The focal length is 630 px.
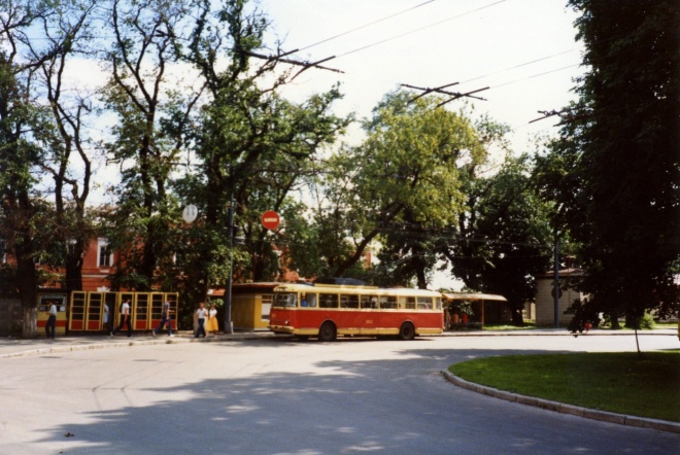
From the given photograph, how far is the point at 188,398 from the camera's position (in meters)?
11.2

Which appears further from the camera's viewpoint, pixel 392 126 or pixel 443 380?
pixel 392 126

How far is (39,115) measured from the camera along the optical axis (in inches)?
1106

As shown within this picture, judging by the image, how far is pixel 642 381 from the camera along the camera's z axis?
1490cm

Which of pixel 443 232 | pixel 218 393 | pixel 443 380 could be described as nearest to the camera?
pixel 218 393

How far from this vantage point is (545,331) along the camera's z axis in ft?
145

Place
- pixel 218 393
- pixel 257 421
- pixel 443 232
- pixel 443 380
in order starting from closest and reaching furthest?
pixel 257 421 → pixel 218 393 → pixel 443 380 → pixel 443 232

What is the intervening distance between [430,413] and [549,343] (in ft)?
78.9

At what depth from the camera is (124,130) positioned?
31.7m

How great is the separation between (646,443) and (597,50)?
10989 millimetres

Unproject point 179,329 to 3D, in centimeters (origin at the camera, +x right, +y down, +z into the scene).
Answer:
(-909, 582, 3553)

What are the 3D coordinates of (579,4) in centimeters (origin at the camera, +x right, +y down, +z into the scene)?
(625, -582, 1633)

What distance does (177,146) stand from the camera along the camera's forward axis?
111 feet

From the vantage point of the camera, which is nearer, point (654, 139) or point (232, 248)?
point (654, 139)

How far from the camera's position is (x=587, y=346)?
96.5 feet

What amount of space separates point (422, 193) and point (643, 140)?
26.5 meters

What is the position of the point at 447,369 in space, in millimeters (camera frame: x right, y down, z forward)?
(2977, 3918, 17312)

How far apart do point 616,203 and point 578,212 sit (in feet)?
12.9

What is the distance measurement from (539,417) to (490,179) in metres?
43.6

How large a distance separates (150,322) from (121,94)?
12.6 m

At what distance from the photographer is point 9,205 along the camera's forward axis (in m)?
27.9

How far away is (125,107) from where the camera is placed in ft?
110
